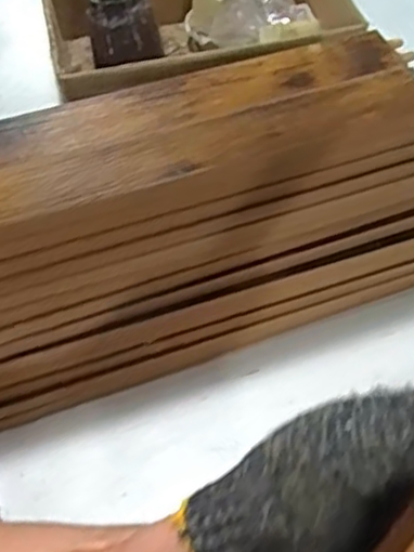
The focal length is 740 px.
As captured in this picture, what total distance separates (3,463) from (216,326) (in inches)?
7.81

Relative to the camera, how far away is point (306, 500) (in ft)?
0.92

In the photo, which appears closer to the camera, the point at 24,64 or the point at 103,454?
the point at 103,454

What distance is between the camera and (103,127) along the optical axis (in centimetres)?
53.4

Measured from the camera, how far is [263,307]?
0.62m

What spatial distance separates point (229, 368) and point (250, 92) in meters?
0.24

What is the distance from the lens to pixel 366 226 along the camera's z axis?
599mm

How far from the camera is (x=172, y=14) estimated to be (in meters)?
0.92

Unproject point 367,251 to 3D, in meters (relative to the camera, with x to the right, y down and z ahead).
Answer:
(0.135, -0.021, 0.615)

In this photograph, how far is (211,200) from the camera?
1.732 feet

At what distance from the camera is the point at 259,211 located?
0.55 m

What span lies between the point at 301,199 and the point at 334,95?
82 millimetres

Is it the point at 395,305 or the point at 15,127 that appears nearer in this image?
the point at 15,127

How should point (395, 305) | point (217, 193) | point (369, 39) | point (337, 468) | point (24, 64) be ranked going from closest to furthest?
point (337, 468) → point (217, 193) → point (369, 39) → point (395, 305) → point (24, 64)

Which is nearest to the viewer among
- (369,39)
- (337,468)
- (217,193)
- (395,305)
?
(337,468)

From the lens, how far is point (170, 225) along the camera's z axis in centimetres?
53.1

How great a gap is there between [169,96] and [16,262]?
0.550 ft

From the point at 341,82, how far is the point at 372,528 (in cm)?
36.4

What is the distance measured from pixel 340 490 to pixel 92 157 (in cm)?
31.9

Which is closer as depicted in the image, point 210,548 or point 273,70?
point 210,548

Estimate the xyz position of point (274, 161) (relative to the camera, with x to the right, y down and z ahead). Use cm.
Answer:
(4.8, -8.2, 52.1)

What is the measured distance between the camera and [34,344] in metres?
0.56

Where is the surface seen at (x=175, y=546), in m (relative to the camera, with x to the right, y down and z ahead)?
(-0.013, 0.109, 0.308)
